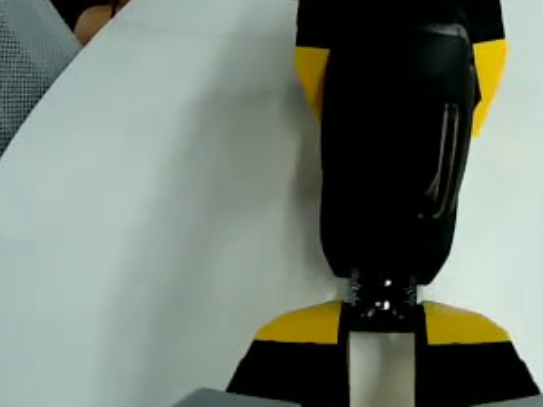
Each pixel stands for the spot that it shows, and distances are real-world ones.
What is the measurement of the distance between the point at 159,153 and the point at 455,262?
0.158 m

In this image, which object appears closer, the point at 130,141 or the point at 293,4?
the point at 130,141

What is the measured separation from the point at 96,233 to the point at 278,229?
9.6 cm

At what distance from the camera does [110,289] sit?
0.164m

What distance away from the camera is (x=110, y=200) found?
19.3cm

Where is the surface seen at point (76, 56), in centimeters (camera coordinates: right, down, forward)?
(-18.3, -11.4, 29.3)

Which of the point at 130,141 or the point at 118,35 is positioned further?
the point at 118,35

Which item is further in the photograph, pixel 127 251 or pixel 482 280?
pixel 127 251

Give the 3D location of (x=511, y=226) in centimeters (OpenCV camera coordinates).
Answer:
(10.2, 1.4, 14.2)

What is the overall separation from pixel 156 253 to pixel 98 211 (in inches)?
1.85

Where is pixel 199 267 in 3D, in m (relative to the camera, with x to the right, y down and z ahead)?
(-0.032, 0.028, 0.163)

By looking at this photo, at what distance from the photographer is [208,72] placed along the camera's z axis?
241 mm

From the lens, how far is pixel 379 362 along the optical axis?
12.7 cm

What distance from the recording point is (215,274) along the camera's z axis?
0.160m

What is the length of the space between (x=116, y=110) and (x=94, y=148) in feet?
0.106

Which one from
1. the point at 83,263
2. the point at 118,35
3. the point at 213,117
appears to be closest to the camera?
the point at 83,263

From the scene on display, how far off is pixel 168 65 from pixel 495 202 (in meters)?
0.226

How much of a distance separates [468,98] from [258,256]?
0.344 feet

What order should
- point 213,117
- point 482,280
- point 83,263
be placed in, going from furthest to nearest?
point 213,117 > point 83,263 > point 482,280

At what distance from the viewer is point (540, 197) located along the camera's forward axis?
0.475 ft

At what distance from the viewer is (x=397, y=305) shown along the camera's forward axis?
0.113 m

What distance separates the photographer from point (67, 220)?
0.191m

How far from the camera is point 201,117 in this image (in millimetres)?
216
